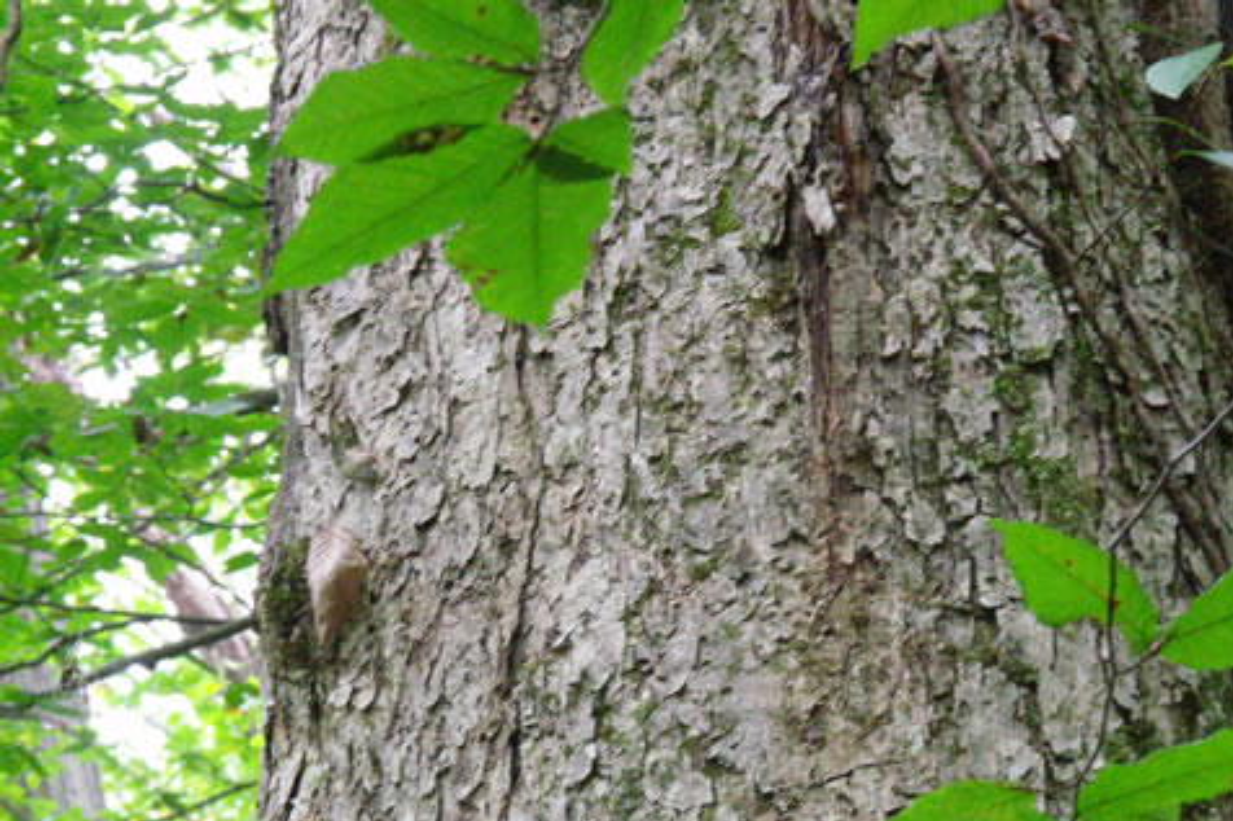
The z-distance from the camera to the green leaflet at [395, 205] is 74 centimetres.
The small branch at [148, 659] has a depth from the camera of 198 centimetres.
Of the point at [327, 216] and the point at [1203, 16], the more distant from the viewpoint is the point at [1203, 16].
The small branch at [148, 659] lies at a distance from the green leaflet at [395, 205] of about 135 centimetres.
The z-distance from the camera to the point at [1122, 511] is 105 centimetres.
Seen from the camera, the point at [936, 664] lies at a depth of 100 centimetres.
